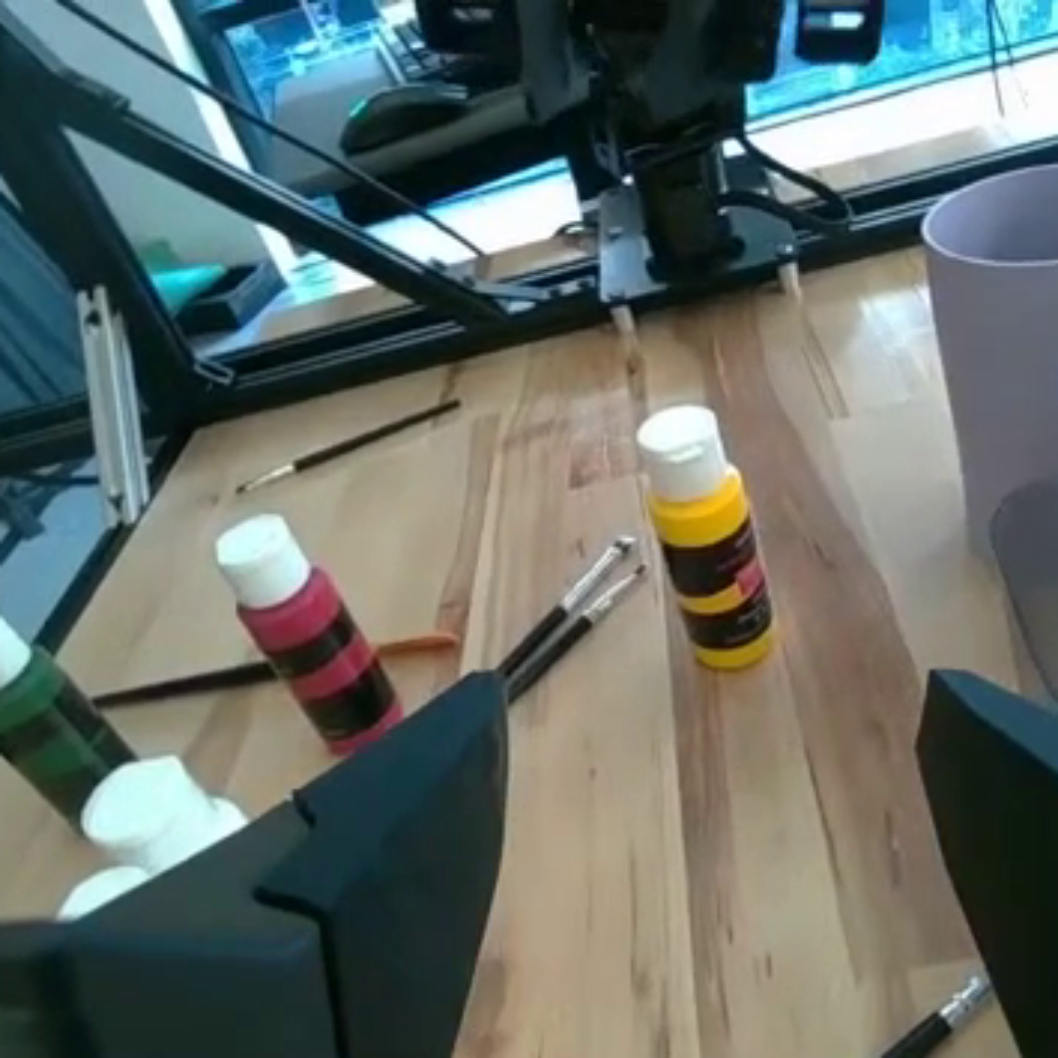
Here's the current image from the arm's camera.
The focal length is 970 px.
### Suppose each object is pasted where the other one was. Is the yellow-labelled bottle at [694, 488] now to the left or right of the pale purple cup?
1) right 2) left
1

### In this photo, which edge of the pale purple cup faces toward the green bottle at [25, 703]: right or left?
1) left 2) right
1

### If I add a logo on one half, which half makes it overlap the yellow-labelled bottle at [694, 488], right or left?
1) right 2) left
1

